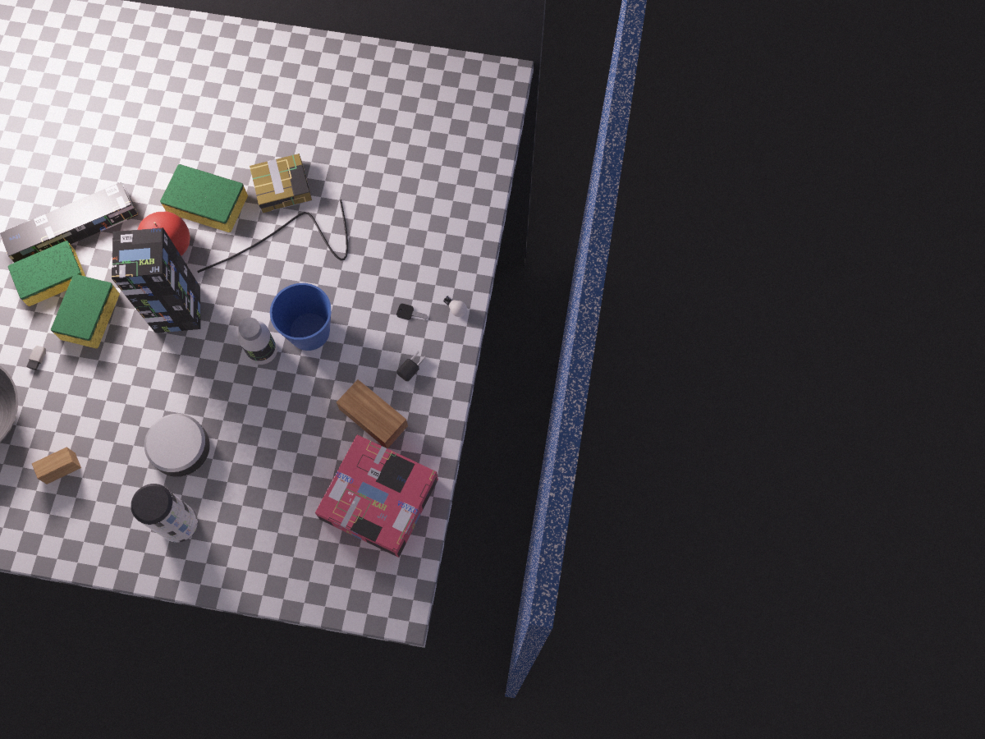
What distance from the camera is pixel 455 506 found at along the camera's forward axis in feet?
7.49

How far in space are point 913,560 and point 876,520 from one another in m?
0.11

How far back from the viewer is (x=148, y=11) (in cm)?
176.8

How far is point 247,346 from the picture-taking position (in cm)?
149.8

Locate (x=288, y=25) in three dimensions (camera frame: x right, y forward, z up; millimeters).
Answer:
(-338, 1760, 570)

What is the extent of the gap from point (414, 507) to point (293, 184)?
0.54 m

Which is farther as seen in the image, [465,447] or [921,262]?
[921,262]

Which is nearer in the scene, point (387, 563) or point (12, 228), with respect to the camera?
point (387, 563)

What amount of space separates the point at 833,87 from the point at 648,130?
48.3 centimetres

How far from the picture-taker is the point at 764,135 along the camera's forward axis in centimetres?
259.2

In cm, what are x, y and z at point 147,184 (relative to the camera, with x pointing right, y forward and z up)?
(-53.9, 165.9, 28.9)

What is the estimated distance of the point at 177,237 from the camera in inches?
61.63

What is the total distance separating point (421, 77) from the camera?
1727mm

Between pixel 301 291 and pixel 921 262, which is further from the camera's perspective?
pixel 921 262

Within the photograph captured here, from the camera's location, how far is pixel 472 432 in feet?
7.67

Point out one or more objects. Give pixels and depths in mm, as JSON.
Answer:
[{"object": "bulb", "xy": [455, 306], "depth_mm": 1567}, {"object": "box", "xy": [280, 183], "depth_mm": 1629}]

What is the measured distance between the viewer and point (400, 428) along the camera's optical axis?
4.927 ft

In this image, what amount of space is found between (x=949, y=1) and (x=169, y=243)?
220.0 cm
